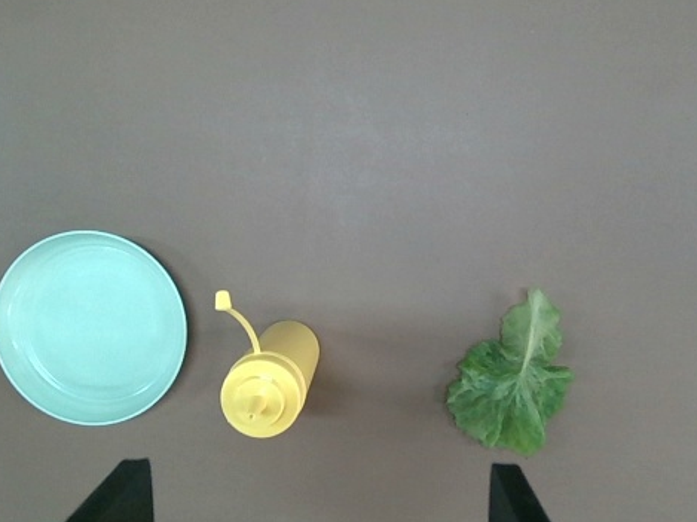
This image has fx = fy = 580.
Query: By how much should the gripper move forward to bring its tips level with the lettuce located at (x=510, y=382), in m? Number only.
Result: 0.404
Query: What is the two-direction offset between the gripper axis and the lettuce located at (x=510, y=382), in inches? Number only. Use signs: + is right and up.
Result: [6.3, -4.0]
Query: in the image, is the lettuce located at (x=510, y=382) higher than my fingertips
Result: yes
